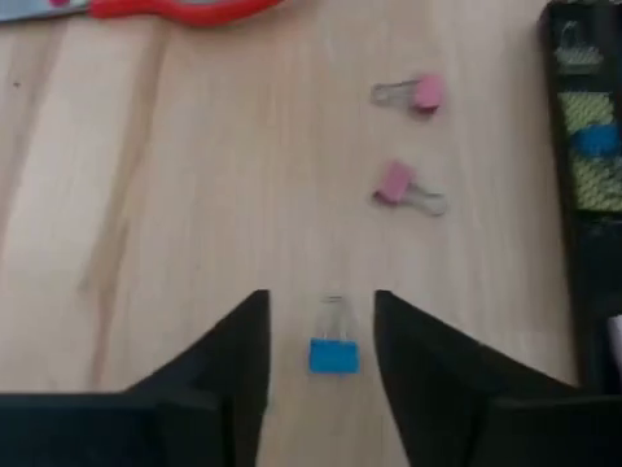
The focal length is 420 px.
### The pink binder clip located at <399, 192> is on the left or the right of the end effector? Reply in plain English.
To reach the pink binder clip located at <399, 192>, the hand has to go right.

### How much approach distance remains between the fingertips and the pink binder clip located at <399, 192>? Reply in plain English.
The pink binder clip located at <399, 192> lies ahead of the gripper tips, along the gripper axis, by 5.0 centimeters.

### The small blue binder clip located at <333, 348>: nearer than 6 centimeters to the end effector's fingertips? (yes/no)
yes

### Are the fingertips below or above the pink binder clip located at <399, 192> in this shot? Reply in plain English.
The fingertips appear below the pink binder clip located at <399, 192> in the shot.

